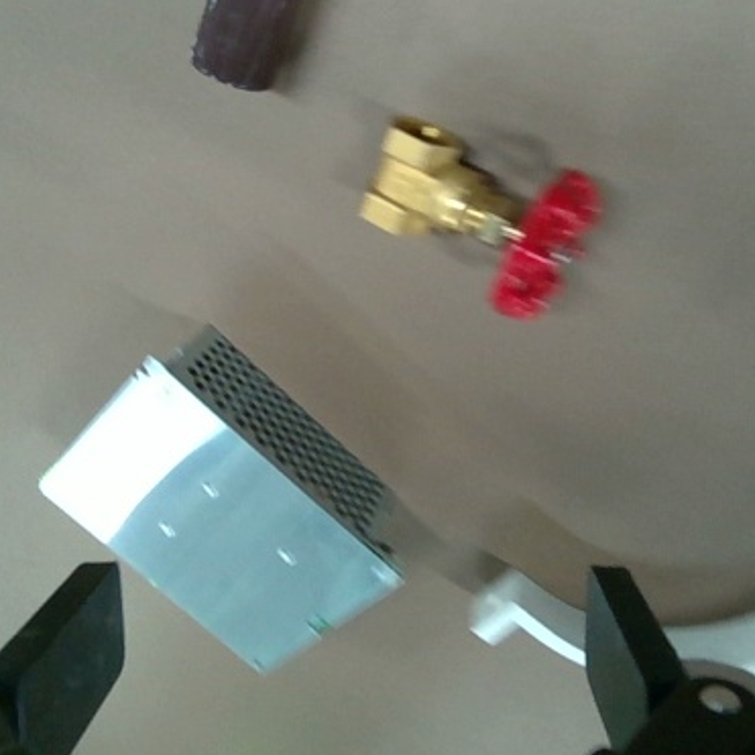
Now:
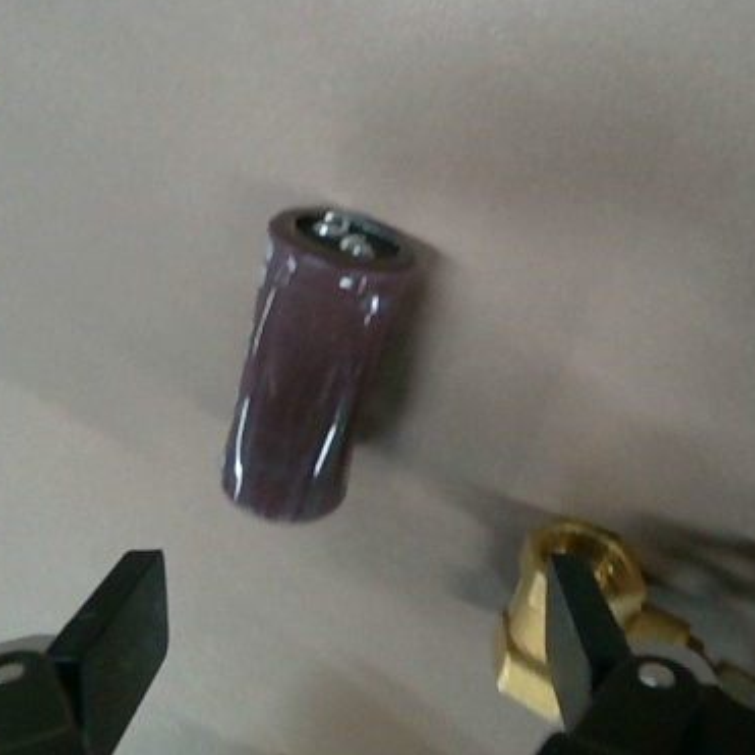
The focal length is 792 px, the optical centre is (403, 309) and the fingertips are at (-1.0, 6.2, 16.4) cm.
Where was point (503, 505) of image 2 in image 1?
[375, 109]
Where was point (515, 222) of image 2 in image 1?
out of view
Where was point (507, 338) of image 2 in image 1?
out of view
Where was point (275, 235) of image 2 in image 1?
out of view
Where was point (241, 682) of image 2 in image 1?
[181, 260]
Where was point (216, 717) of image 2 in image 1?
[160, 290]
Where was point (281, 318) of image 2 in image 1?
out of view
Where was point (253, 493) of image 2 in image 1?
[213, 60]
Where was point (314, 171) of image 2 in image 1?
out of view
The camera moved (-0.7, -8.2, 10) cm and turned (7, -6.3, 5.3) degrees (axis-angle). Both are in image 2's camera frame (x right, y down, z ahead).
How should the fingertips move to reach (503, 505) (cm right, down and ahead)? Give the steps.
Match in image 1: (375, 109)
Lens distortion: small
With the camera's turn undone = (375, 109) rotated by (-7, 6.3, -5.3) degrees = (448, 209)
Disparity in y = 209 − 505 = -296 px
Pixels from centre = 209 − 309 = -100 px
Depth = (focal length × move down − pixels from centre × move ahead) / disparity = (792 × (-8.2) − (-100) × 10) / (-296) = (-6494.4 − (-1000)) / (-296) = -5494.4 / (-296) = 18.6 cm
Right of the camera = (x − centre x) × depth / focal length = (503 − 403) × 18.6 / 792 = 2.3 cm
Down from the camera = (y − centre y) × depth / focal length = (505 − 309) × 18.6 / 792 = 4.6 cm
Offset = (right, down, depth) − fingertips = (2.3, 4.6, 18.6) − (-1.0, 6.2, 16.4) = (3.3, -1.6, 2.2) cm
Is that point where the fingertips would close? no
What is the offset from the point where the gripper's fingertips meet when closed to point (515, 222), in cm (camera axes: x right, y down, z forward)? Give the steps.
Match in image 1: out of view, so can't triangulate
Estimated depth ≈ 16.0 cm
Right of the camera = (x − centre x) × depth / focal length = (515 − 403) × 16.0 / 792 = 2.3 cm
Down from the camera = (y − centre y) × depth / focal length = (222 − 309) × 16.0 / 792 = -1.8 cm
Offset = (right, down, depth) − fingertips = (2.3, -1.8, 16.0) − (-1.0, 6.2, 16.4) = (3.3, -8.0, -0.4) cm
Is that point where the fingertips would close? no
